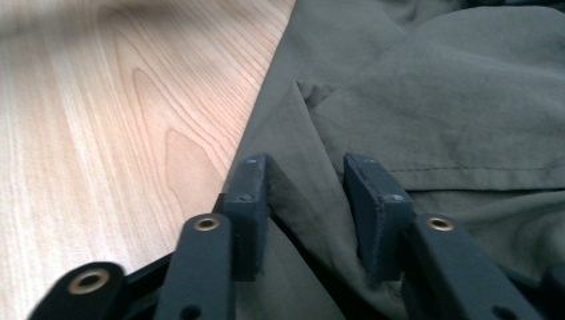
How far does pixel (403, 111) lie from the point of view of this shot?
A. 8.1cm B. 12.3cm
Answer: B
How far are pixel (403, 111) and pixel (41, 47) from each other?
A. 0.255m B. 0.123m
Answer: A
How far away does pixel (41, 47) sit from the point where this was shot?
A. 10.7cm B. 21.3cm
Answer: B
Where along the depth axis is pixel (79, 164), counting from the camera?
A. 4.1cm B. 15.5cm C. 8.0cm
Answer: B
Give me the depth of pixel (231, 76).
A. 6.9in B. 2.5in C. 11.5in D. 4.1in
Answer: A
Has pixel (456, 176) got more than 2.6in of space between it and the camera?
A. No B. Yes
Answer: B
